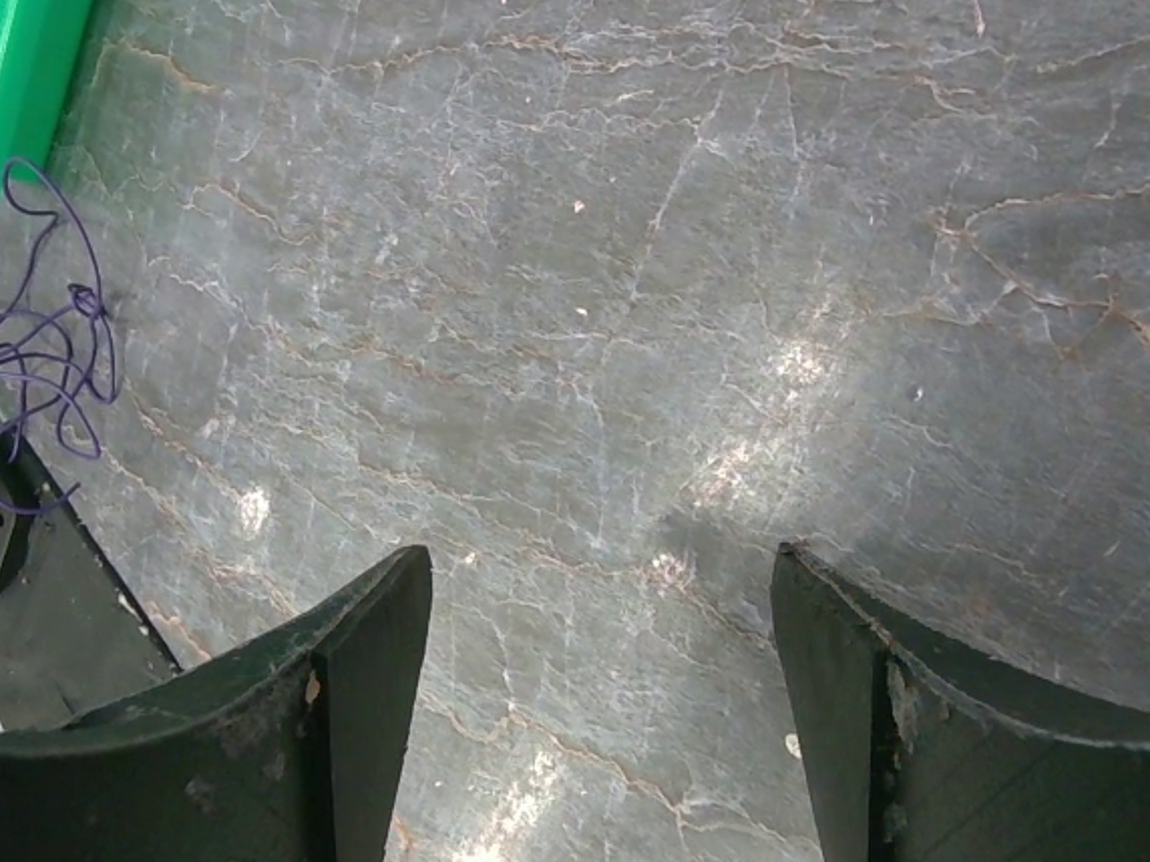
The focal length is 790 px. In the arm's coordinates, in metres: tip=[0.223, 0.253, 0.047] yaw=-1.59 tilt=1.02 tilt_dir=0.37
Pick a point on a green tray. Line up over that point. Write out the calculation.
Green tray: pixel (25, 29)
Going straight down, the gripper lands at: (683, 553)
Error right in the picture ≈ -0.251 m
Error up in the picture ≈ 0.187 m
Picture right, in the arm's axes = (cos(yaw), sin(yaw)) = (cos(-1.59), sin(-1.59)) = (-0.019, -1.000)
Picture up, in the arm's axes = (-sin(yaw), cos(yaw)) = (1.000, -0.019)
Move = error right * picture right + error up * picture up = -0.251 * (-0.019, -1.000) + 0.187 * (1.000, -0.019) = (0.192, 0.247) m
Target = tip + move = (0.223, 0.253) + (0.192, 0.247) = (0.415, 0.500) m
Distance to move = sqrt(0.192^2 + 0.247^2) = 0.313 m
Lined up to begin with (within 0.02 m)? 0.313 >= 0.02, so no
